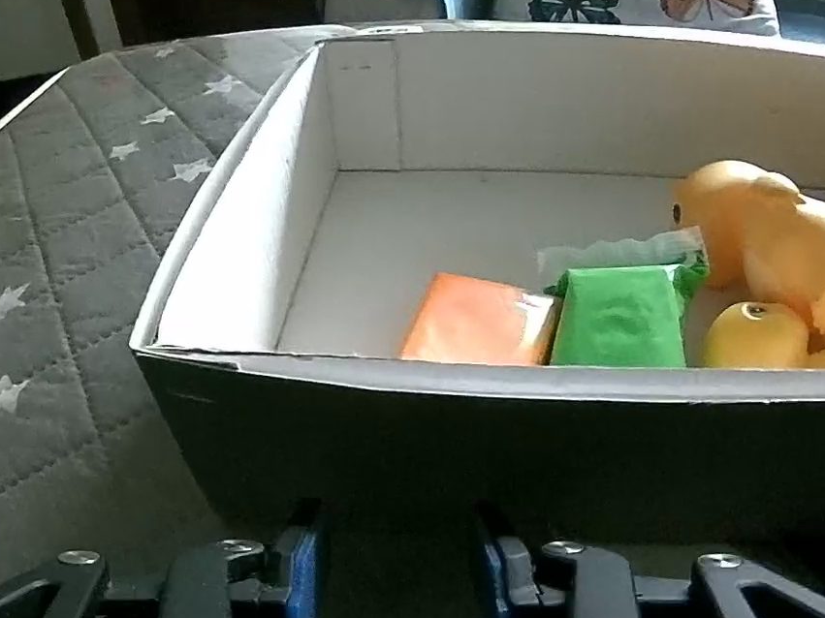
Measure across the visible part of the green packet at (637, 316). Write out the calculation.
Physical size ≈ 3.7 cm
Endpoints: (559, 316), (682, 316)
Size in pixels = 682 - 559 = 123 px
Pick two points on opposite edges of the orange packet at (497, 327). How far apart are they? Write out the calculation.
Physical size ≈ 4.3 cm
Endpoints: (414, 315), (552, 336)
Size in pixels = √((552 - 414)² + (336 - 315)²) = 140 px
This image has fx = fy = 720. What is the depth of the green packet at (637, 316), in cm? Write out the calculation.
Depth = focal length · physical size / size in pixels = 720 · 3.7 / 123 = 21.7 cm
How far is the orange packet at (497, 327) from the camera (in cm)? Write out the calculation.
Depth = focal length · physical size / size in pixels = 720 · 4.3 / 140 = 22.1 cm
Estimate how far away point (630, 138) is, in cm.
29.6
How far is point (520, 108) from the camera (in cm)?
29.5
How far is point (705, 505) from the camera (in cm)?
16.7
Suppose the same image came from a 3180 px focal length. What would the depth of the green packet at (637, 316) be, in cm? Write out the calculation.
Depth = focal length · physical size / size in pixels = 3180 · 3.7 / 123 = 95.7 cm
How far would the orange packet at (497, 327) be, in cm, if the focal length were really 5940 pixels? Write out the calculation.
Depth = focal length · physical size / size in pixels = 5940 · 4.3 / 140 = 182.4 cm
